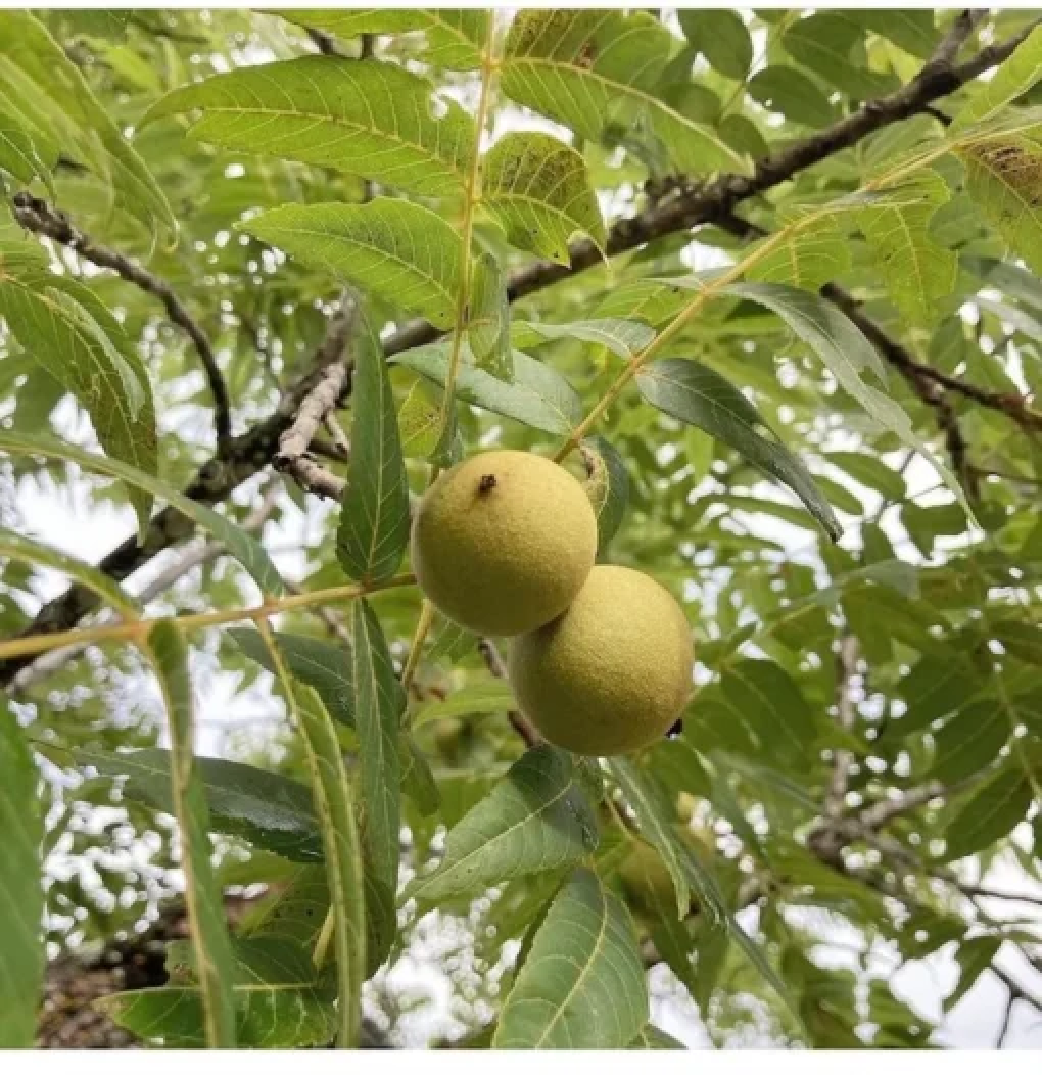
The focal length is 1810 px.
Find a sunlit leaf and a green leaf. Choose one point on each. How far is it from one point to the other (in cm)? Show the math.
Sunlit leaf: at (577, 975), depth ≈ 47.7 cm
Green leaf: at (197, 840), depth ≈ 39.1 cm
Gap across the image ≈ 9.8 cm
Depth gap = 47.7 - 39.1 = 8.6 cm
Straight-line distance = √(gap across the image² + depth gap²) = √(9.8² + 8.6²) = 13.0 cm
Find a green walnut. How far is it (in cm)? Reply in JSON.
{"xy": [607, 667], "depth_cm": 50.2}
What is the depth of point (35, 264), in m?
0.531
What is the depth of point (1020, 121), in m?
0.520
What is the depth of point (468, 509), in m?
0.479
